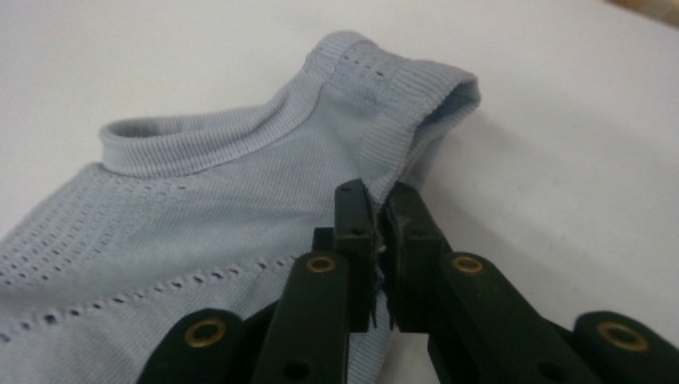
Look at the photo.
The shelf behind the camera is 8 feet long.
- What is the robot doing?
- The gripper seems to be grasping a piece of clothing by its edge.
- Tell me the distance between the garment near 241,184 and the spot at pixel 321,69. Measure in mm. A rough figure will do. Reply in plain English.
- Close to 44 mm.
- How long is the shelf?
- 8 feet
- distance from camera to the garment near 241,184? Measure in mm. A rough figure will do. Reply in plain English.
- 111 mm.
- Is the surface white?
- Yes, the surface is white.
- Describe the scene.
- A light blue-grey knitted garment with ribbed edges and rows of small holes lies on a white surface. Two black gripper fingers with brass-coloured rings reach in from the bottom and close on its edge.
